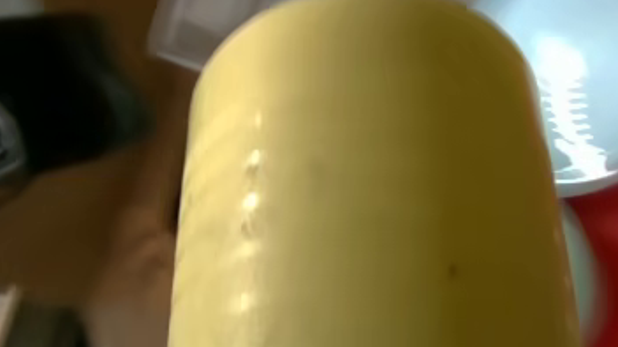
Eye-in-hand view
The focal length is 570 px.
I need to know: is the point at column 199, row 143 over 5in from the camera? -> No.
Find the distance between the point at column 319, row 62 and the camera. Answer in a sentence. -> I'd estimate 3.2in.
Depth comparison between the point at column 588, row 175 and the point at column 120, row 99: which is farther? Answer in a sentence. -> My answer is the point at column 588, row 175.
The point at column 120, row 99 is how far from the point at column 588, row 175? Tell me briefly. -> Estimated: 9.8in.
